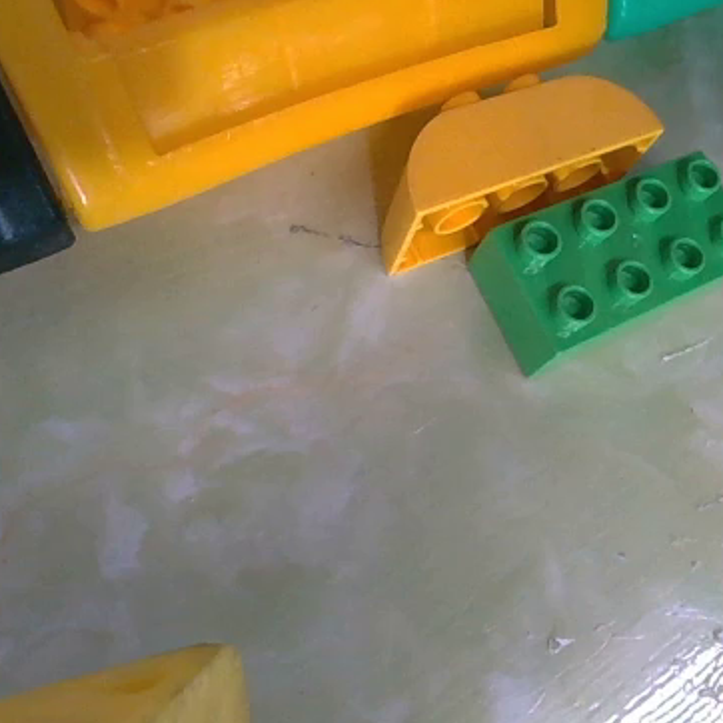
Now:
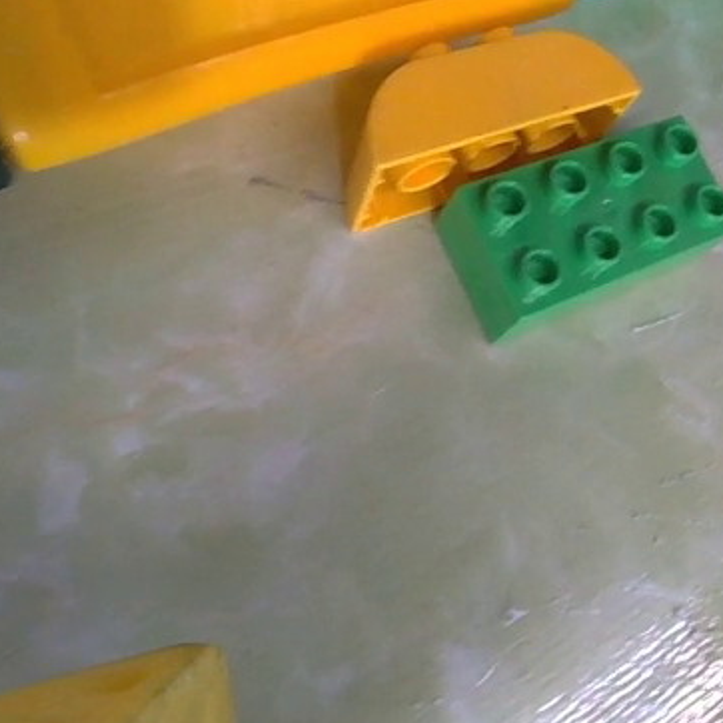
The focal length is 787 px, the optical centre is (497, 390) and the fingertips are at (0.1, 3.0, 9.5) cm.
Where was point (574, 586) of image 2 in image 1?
[617, 612]
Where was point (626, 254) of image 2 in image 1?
[655, 287]
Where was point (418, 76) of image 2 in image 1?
[452, 125]
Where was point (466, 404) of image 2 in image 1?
[505, 438]
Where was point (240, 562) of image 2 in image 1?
[294, 602]
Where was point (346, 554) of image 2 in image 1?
[395, 589]
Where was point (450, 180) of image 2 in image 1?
[482, 221]
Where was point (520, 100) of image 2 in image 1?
[548, 144]
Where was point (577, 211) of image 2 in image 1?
[607, 247]
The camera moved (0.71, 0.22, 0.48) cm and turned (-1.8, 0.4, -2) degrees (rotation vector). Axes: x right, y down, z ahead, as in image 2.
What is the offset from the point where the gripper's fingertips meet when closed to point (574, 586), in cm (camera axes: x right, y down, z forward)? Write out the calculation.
Same point in image 1: (617, 612)
Lens distortion: small
Corrected for the turn = (617, 612) rotated by (1.8, -0.4, 2) degrees = (603, 589)
Parallax in x = 603 − 574 = 29 px
Pixels from centre = 603 − 497 = 106 px
Depth = (focal length × move right − pixels from centre × move ahead) / parallax = (787 × 0.71 − 106 × 0.48) / 29 = (558.77 − 50.88) / 29 = 507.89 / 29 = 17.5 cm
Right of the camera = (x − centre x) × depth / focal length = (574 − 497) × 17.5 / 787 = 1.7 cm
Down from the camera = (y − centre y) × depth / focal length = (586 − 390) × 17.5 / 787 = 4.4 cm
From the fingertips = (right, down, depth) − fingertips = (1.7, 4.4, 17.5) − (0.1, 3.0, 9.5) = (1.6, 1.4, 8.0) cm
Between the fingers? no
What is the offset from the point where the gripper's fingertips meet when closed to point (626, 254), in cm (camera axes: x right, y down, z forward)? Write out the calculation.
Same point in image 1: (655, 287)
Lens distortion: small
Corrected for the turn = (655, 287) rotated by (1.8, -0.4, 2) degrees = (654, 267)
Parallax in x = 654 − 626 = 28 px
Pixels from centre = 654 − 497 = 157 px
Depth = (focal length × move right − pixels from centre × move ahead) / parallax = (787 × 0.71 − 157 × 0.48) / 28 = (558.77 − 75.36) / 28 = 483.41 / 28 = 17.3 cm
Right of the camera = (x − centre x) × depth / focal length = (626 − 497) × 17.3 / 787 = 2.8 cm
Down from the camera = (y − centre y) × depth / focal length = (254 − 390) × 17.3 / 787 = -3.0 cm
From the fingertips = (right, down, depth) − fingertips = (2.8, -3.0, 17.3) − (0.1, 3.0, 9.5) = (2.7, -6.0, 7.8) cm
Between the fingers? no
